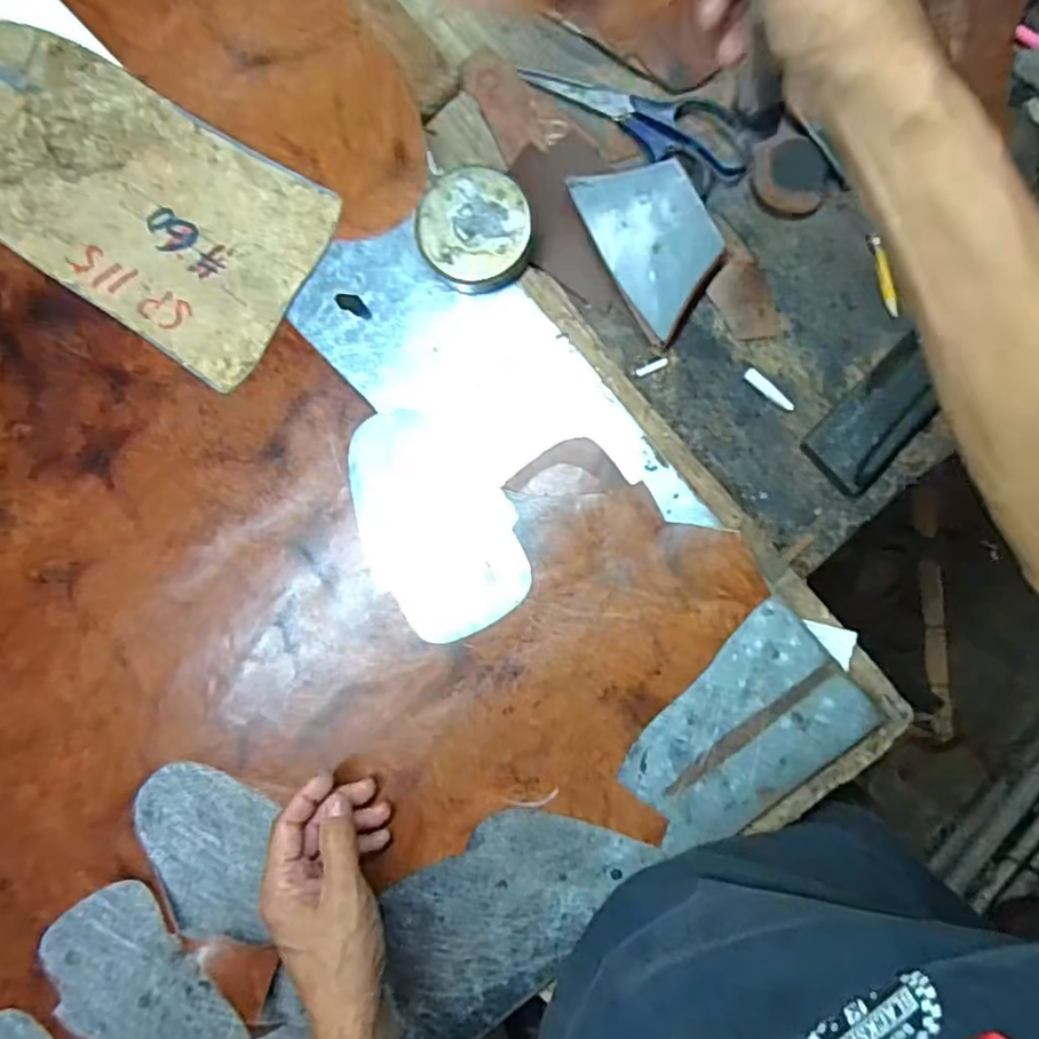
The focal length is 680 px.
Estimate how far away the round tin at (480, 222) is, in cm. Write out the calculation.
Edge pixels: (471, 165), (472, 295)
Real span ≈ 8.8 cm
Span in pixels = √((472 − 471)² + (295 − 165)²) = 130 px
Depth = focal length × real span / span in pixels = 680 × 8.8 / 130 = 46.0 cm
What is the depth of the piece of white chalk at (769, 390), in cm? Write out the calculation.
Edge pixels: (744, 370), (793, 411)
Real span ≈ 4.6 cm
Span in pixels = √((793 − 744)² + (411 − 370)²) = 64 px
Depth = focal length × real span / span in pixels = 680 × 4.6 / 64 = 48.9 cm
